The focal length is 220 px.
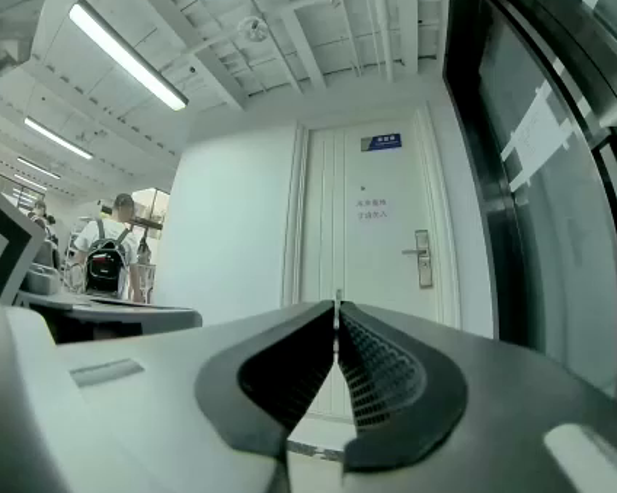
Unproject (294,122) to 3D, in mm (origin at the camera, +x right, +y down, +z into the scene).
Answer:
(-139, -982, 1592)

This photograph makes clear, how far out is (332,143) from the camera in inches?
58.20

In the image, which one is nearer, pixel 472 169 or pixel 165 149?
pixel 472 169

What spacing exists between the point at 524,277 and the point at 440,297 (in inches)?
17.62

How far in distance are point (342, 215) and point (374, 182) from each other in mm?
302

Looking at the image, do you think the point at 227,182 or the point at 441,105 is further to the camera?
the point at 227,182

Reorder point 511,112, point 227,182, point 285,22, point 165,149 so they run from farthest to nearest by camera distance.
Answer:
point 165,149
point 227,182
point 285,22
point 511,112

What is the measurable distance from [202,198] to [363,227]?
144.2 centimetres

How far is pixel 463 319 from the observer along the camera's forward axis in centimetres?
99.1

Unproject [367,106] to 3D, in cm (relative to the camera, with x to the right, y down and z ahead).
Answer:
(42.0, -103.4, 137.2)

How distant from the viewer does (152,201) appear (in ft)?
12.169

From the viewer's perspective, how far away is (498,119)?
0.762 metres

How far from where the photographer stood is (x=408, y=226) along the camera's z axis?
1.201m

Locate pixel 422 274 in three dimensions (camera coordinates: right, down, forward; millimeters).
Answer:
(625, 176, 1136)

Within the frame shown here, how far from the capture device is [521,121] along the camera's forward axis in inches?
22.14

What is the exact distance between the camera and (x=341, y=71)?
1.514m

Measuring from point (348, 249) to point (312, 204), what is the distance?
0.404 meters

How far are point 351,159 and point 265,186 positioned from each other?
2.208 feet

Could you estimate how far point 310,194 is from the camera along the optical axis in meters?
1.497

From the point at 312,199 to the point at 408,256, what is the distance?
2.406 ft

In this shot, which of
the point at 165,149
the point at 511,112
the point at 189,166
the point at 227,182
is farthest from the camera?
the point at 165,149

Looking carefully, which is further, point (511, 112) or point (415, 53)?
point (415, 53)

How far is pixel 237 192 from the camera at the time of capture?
1724 millimetres
